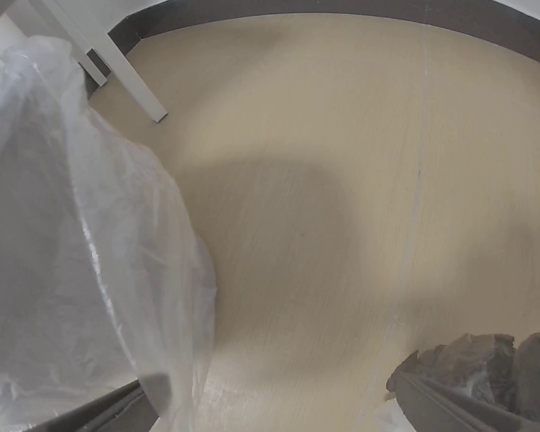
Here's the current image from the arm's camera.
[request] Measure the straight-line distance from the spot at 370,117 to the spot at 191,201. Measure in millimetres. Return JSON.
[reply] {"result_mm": 269}
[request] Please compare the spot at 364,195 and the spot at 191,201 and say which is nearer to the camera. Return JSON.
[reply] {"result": "spot at 364,195"}
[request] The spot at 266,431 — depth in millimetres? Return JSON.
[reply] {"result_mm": 180}
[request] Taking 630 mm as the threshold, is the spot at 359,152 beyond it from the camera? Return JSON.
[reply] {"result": false}
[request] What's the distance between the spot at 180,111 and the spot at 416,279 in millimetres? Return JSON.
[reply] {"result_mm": 444}
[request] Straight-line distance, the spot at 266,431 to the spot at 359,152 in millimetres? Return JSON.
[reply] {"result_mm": 331}
